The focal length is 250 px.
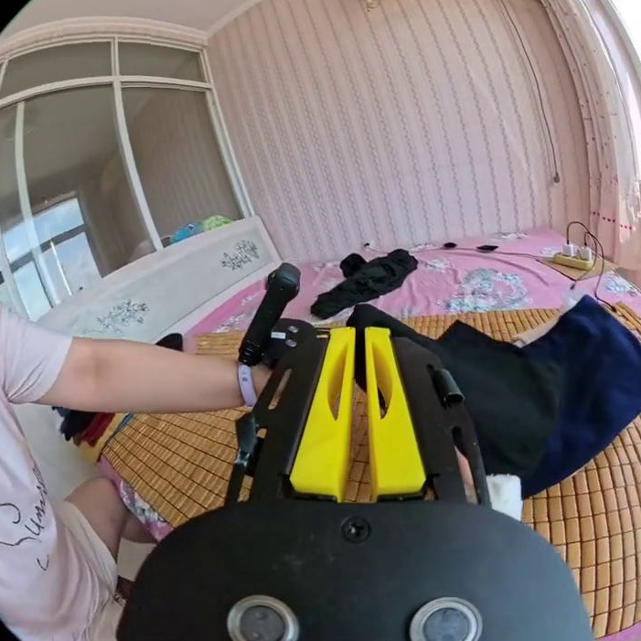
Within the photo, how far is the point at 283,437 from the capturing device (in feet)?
0.23

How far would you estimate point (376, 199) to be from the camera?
1.68 meters

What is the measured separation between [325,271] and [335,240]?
0.41 m

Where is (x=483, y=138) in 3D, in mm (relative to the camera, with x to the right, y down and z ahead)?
(969, -1159, 1151)

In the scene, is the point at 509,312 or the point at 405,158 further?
the point at 405,158

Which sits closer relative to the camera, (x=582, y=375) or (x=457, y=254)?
(x=582, y=375)

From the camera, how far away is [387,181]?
157.6cm

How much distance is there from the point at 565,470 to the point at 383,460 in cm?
35.7

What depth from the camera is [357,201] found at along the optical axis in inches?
68.52

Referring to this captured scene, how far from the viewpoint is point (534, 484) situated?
0.695 ft

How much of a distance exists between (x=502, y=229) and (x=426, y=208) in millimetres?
544

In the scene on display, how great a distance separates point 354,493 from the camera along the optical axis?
1.213 feet

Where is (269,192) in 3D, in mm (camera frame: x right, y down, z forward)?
(-450, -1064, 1995)

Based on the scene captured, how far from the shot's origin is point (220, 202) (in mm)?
2111

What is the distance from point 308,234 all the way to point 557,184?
1884 mm

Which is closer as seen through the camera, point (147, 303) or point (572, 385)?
point (572, 385)

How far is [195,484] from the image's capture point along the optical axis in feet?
1.62

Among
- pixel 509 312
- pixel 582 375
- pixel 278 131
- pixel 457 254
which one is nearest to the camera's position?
pixel 582 375

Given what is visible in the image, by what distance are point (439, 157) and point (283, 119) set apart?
3.890 feet

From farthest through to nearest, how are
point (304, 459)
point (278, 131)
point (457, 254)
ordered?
1. point (278, 131)
2. point (457, 254)
3. point (304, 459)

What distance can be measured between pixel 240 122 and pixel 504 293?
2.27 metres

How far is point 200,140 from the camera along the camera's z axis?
6.071 ft

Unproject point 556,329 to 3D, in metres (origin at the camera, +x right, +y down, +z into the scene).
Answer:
(0.391, 0.012, 0.311)
